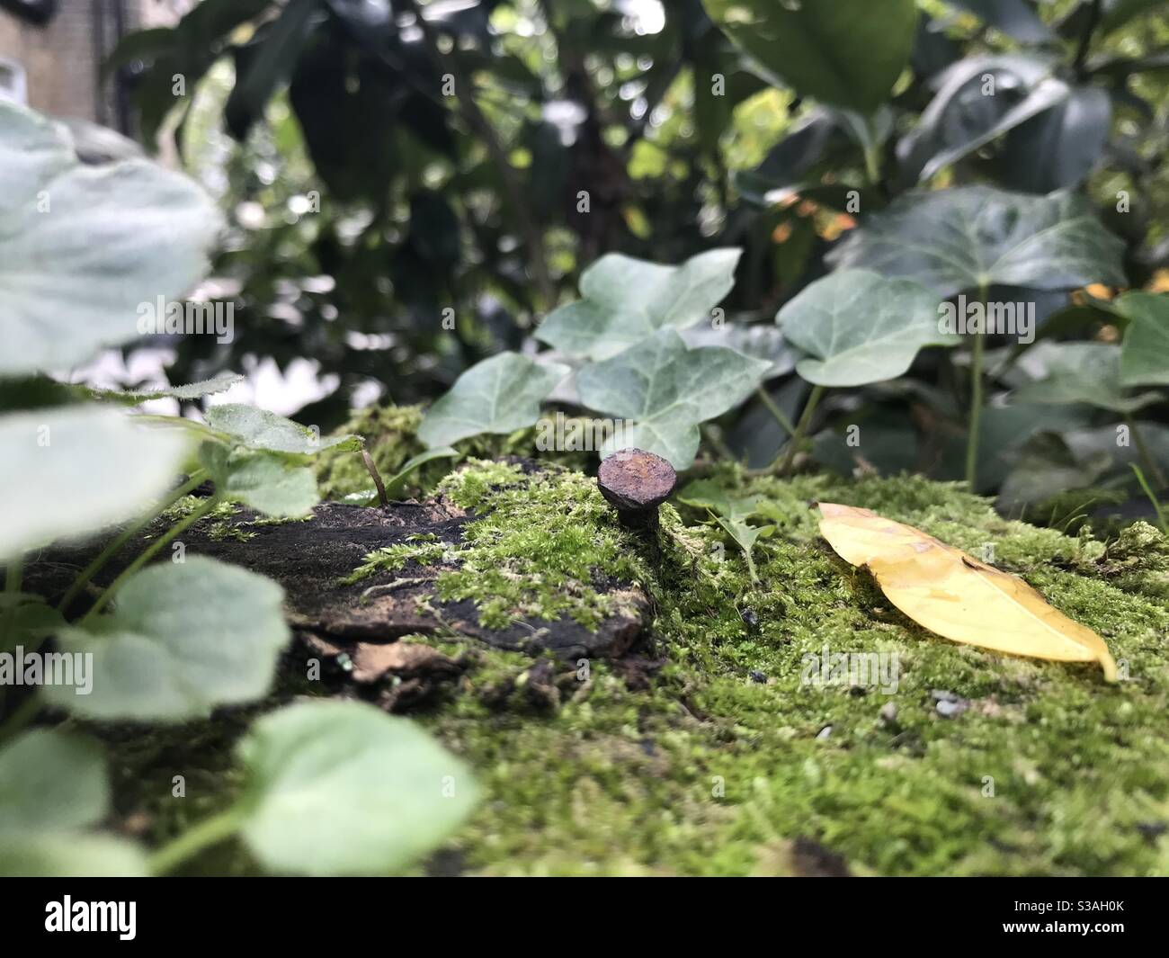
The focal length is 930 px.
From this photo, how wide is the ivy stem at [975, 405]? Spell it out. two millimetres
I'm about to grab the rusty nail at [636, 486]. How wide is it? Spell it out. eleven millimetres
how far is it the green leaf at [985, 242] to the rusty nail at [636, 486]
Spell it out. one hundred fifteen millimetres
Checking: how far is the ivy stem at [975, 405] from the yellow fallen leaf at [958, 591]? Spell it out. eighty millimetres
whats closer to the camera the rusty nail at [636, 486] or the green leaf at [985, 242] the rusty nail
